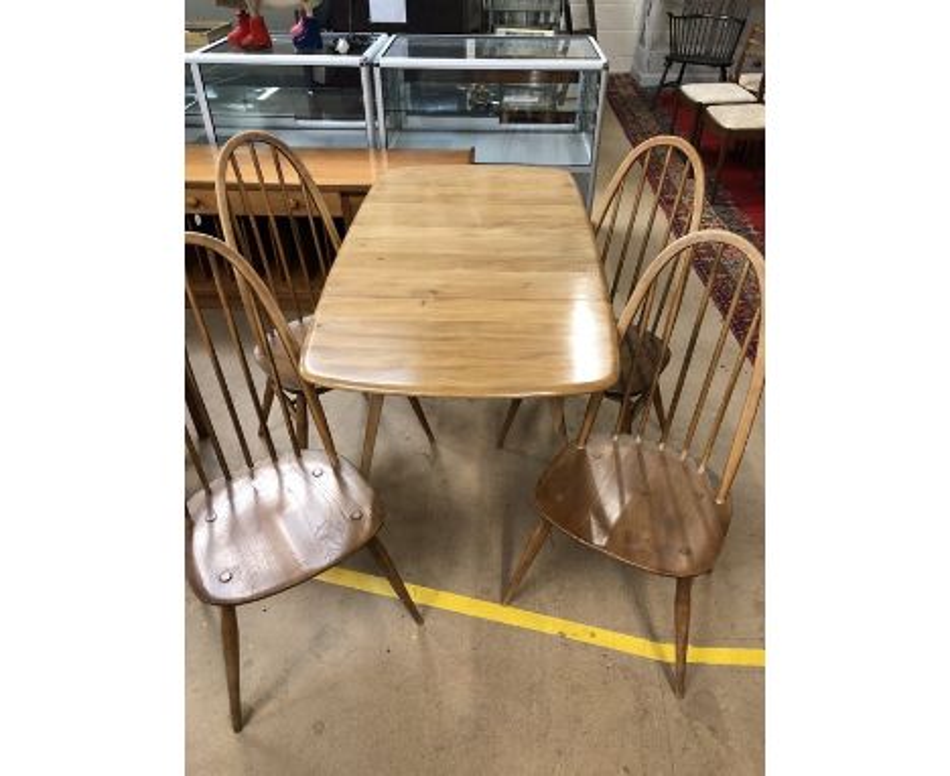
please estimate depth for the light wood table top at pixel (467, 291)
Roughly 1.87 metres
Need depth of the display cabinet frame at pixel (498, 66) from the camera.
Roughly 3.05 metres
What's the z-distance of the surface at (674, 458) from the camera?
Roughly 2.00 metres
camera to the surface at (526, 342) distance pls
Roughly 1.70 metres
What's the camera depth reading for the surface at (630, 454)?
Roughly 2.01 metres
In the actual world, the display cabinet frame at pixel (498, 66) is how far from the light wood table top at pixel (467, 291)?
Roughly 1.62 metres
What's the distance to the surface at (273, 108) from the camera position?
Roughly 3.58 metres
what's the real distance the surface at (674, 458) to the surface at (526, 342)
Roughly 0.60 metres
